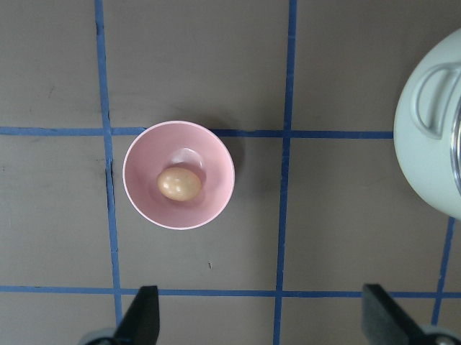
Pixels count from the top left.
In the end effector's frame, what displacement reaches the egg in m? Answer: left by 0.081 m, up by 0.017 m, forward by 0.264 m
